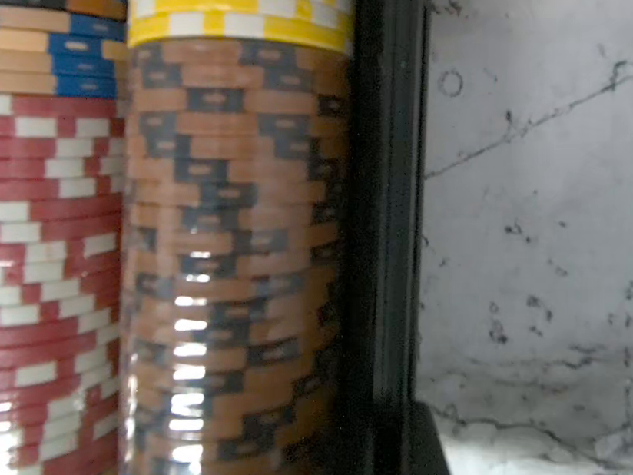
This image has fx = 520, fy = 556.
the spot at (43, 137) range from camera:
86 millimeters
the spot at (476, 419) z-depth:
112 millimeters
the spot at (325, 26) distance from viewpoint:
74 millimeters
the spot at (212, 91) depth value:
72 millimeters
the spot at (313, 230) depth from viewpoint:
80 millimeters
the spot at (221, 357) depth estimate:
79 millimeters
